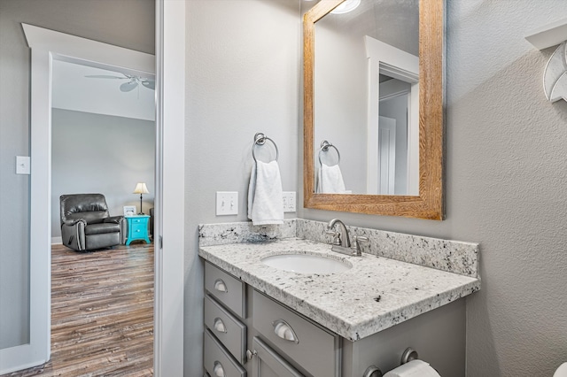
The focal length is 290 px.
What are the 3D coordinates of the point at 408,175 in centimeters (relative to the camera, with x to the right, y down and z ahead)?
(49, -5, 114)

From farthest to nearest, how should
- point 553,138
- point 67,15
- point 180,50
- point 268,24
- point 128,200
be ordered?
point 128,200
point 67,15
point 268,24
point 180,50
point 553,138

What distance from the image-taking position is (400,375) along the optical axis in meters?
0.62

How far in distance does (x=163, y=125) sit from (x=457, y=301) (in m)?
1.30

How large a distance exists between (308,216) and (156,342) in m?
0.94

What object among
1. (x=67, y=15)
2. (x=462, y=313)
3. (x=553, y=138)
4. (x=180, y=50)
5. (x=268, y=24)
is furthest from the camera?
(x=67, y=15)

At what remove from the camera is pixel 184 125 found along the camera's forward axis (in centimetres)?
135

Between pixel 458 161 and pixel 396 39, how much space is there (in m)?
0.58

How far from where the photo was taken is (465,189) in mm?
962

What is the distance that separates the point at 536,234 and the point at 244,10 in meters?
1.54

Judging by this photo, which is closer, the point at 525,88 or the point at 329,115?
the point at 525,88

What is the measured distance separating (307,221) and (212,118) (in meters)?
0.73

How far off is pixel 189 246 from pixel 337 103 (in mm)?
1006

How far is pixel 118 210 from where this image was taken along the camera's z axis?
664cm

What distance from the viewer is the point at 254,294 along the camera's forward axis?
0.97 m

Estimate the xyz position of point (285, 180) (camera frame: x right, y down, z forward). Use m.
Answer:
(0.01, -0.05, 1.67)

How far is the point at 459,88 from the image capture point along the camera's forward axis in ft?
3.21

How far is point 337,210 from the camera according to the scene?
1.44 m

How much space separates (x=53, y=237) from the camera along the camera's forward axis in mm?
5840

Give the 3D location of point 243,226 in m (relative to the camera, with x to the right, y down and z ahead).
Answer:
(-0.20, 0.19, 1.49)

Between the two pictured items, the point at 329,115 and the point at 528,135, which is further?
the point at 329,115

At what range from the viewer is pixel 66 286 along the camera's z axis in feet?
10.9

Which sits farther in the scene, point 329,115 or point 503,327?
point 329,115
